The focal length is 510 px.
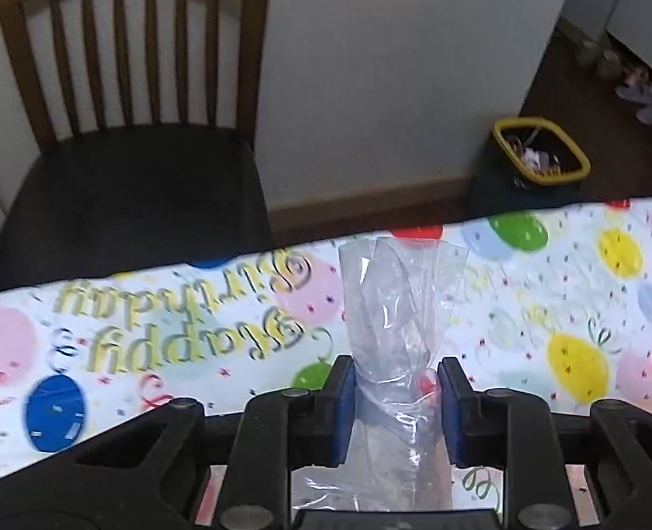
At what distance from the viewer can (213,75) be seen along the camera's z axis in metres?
0.772

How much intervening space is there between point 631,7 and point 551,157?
134.3cm

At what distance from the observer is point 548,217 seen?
1.113ft

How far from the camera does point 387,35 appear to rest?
0.907m

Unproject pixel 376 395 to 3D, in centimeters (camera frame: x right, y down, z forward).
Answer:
(1.3, 3.4, 12.8)

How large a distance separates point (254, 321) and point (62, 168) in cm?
64.6

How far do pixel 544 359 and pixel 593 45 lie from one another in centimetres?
226.9

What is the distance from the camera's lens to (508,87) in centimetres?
111.7

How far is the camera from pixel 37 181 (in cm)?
72.3

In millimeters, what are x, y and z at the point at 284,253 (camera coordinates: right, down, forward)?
(-24, -7, 297)

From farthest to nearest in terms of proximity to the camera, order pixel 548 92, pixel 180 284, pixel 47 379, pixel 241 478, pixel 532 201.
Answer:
1. pixel 548 92
2. pixel 532 201
3. pixel 180 284
4. pixel 47 379
5. pixel 241 478

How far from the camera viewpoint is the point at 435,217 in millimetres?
1324

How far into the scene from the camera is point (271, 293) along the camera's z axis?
0.281 m

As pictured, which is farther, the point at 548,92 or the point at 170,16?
the point at 548,92

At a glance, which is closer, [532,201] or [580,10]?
[532,201]

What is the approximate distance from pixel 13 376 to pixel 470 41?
1.025 m

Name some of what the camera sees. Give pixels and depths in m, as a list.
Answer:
- balloon-print birthday tablecloth [604, 270]: 0.317 m
- wooden chair [128, 79]: 0.767 m

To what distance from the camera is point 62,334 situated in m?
0.251
